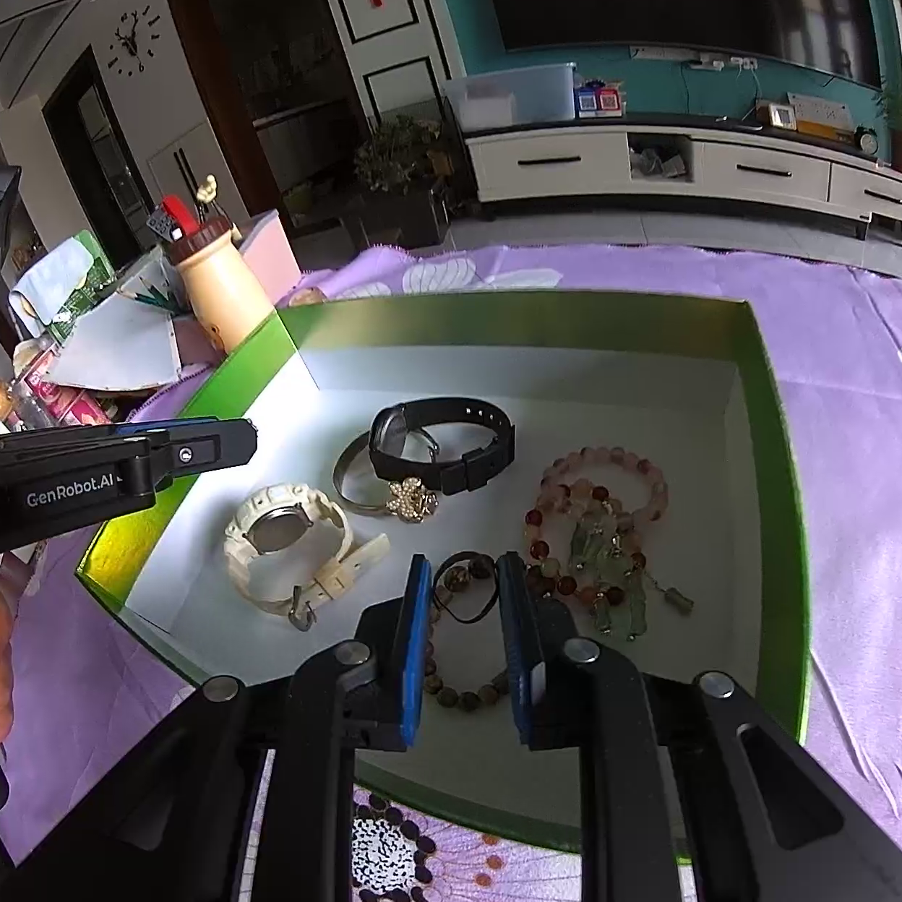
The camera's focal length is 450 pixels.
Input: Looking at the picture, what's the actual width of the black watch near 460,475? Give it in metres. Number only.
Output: 0.071
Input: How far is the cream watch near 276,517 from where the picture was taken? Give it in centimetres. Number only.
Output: 19.8
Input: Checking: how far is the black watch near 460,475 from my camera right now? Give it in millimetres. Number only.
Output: 205
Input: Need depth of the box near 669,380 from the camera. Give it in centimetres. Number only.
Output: 20.8
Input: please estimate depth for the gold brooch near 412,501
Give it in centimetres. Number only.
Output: 20.6
